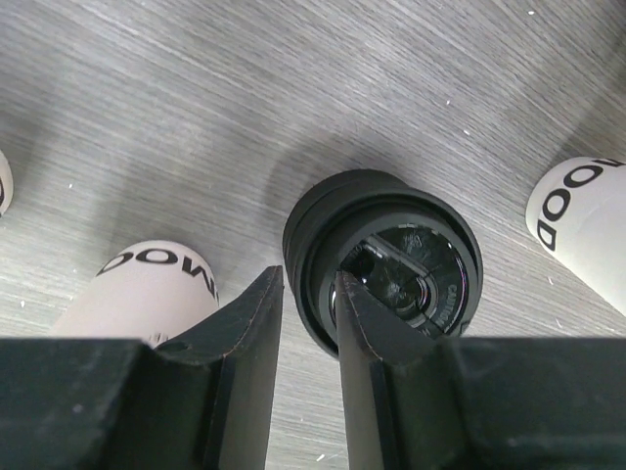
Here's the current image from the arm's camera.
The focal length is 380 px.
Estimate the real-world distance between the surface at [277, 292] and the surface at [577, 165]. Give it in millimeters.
201 millimeters
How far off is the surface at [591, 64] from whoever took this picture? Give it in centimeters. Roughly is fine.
21 centimeters
